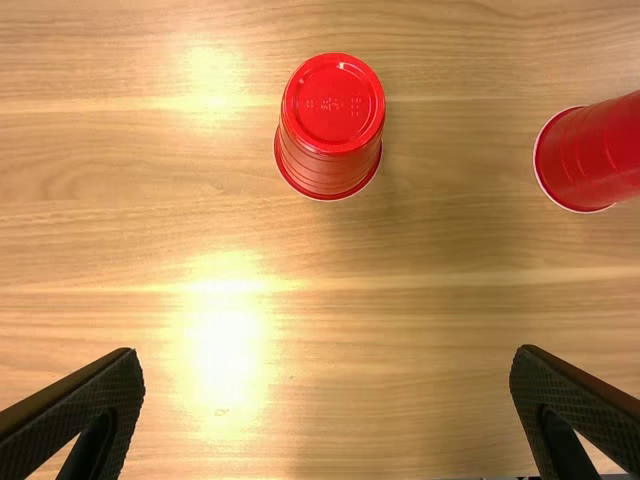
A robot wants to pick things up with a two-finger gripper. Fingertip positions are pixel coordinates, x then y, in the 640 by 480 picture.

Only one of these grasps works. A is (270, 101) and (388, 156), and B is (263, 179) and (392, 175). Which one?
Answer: A

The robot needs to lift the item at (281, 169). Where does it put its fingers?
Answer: [[267, 123], [390, 149]]

